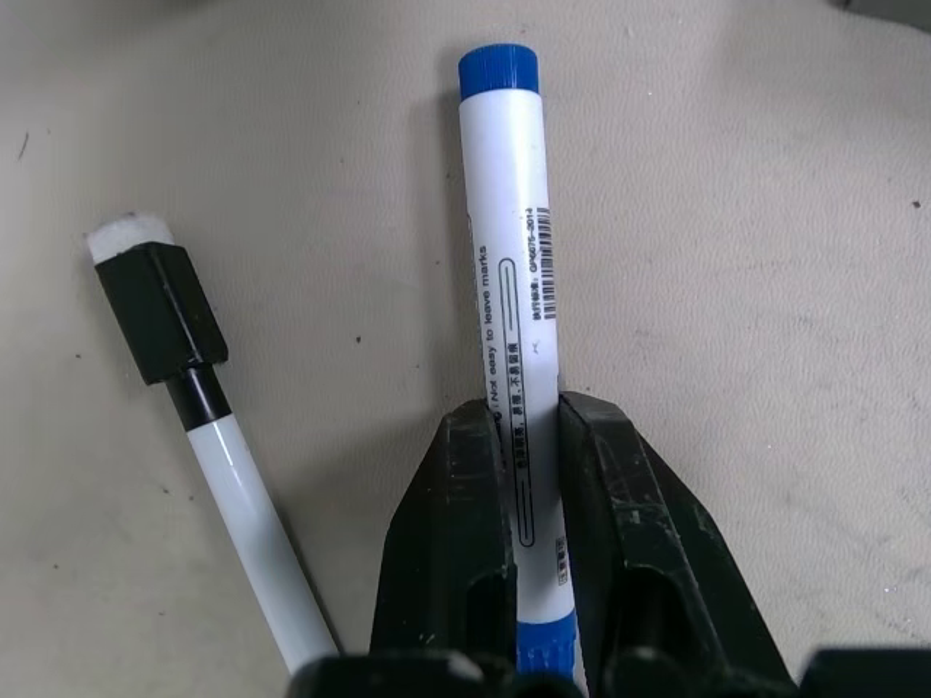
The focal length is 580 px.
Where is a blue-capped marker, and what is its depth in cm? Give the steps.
Position in the image: (499, 83)
Edges: (484, 363), (557, 358)
Span in pixels = √((557 - 484)² + (363 - 358)²) = 73 px
Real span ≈ 1.2 cm
Distance = focal length · real span / span in pixels = 580 · 1.2 / 73 = 9.5 cm
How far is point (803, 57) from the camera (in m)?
0.10
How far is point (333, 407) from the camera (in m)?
0.11
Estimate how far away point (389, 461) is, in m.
0.11
